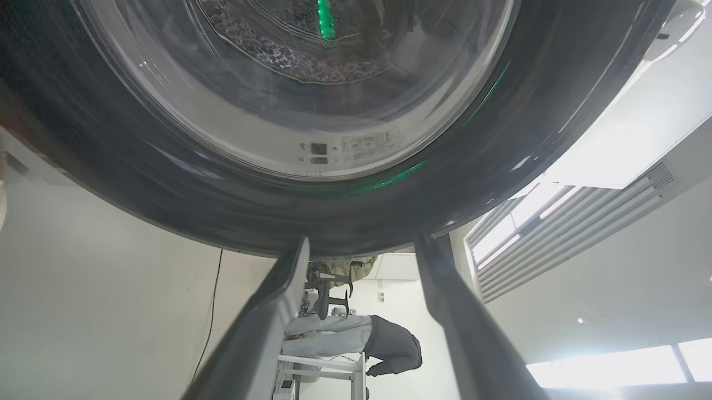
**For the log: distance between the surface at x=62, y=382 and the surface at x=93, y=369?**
0.088 m

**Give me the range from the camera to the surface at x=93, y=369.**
0.550 m

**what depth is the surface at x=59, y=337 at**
0.471 m

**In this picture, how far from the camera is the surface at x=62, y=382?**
0.467 m

